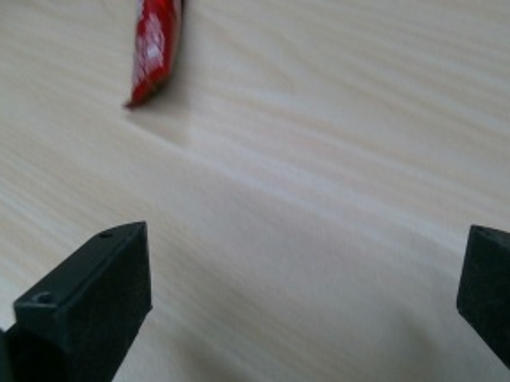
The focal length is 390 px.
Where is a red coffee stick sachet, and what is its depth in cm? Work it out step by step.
Location: (155, 25)
Opposite edges: (136, 52), (175, 56)
Size in the image = √((175 - 136)² + (56 - 52)²) = 39 px
Real size ≈ 1.5 cm
Distance = focal length · real size / size in the image = 390 · 1.5 / 39 = 15.0 cm
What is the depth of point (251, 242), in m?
0.127
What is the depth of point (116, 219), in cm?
13.3
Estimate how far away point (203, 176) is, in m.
0.139
